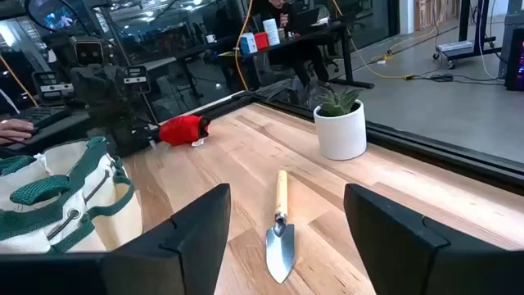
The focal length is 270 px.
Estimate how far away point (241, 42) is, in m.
2.413
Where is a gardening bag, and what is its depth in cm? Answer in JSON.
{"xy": [71, 211], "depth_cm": 23.4}
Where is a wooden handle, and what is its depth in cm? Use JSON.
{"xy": [281, 212], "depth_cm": 32.4}
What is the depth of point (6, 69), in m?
2.563
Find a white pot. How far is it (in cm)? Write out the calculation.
Pixel: (341, 130)
Edge pixels: (317, 135), (364, 127)
Span in the image = sqrt((364 - 317)**2 + (135 - 127)**2) = 48 px
True span ~ 7.1 cm
Depth = focal length * true span / span in the image = 270 * 7.1 / 48 = 39.9 cm
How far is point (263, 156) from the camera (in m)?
0.489
